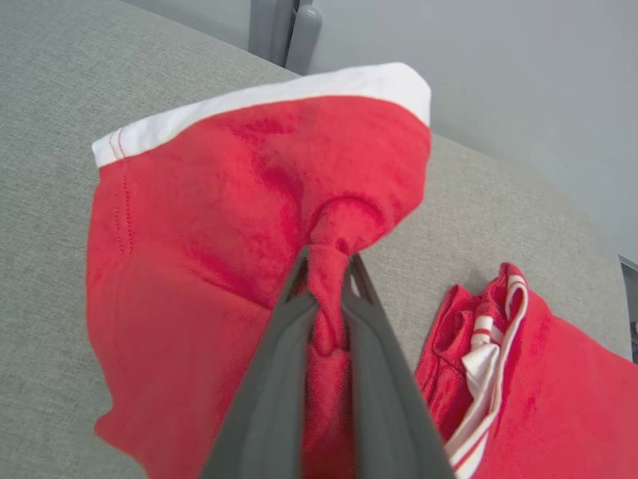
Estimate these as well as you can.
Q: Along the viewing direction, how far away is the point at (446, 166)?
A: 29.1 cm, roughly.
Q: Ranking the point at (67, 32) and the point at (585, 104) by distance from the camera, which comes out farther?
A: The point at (585, 104) sits farther back.
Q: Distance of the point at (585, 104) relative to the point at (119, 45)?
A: The distance is about 60.6 cm.
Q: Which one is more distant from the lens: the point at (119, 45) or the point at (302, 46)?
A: The point at (302, 46), by depth.
